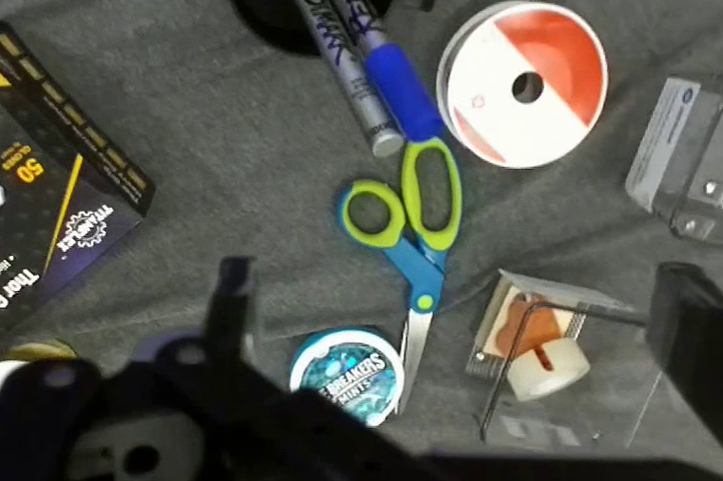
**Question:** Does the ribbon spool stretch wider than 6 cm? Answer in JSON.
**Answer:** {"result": true}

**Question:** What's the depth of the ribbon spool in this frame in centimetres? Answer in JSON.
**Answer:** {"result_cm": 45.1}

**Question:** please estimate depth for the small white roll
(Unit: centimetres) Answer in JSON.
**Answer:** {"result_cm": 49.1}

